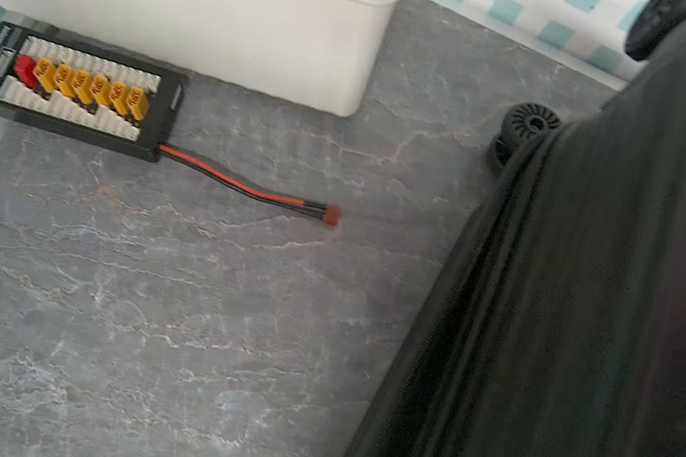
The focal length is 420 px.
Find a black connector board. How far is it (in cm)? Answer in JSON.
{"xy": [116, 97], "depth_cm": 32.3}
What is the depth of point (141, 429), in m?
0.287
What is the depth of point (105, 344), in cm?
29.7
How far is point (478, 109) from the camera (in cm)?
39.9
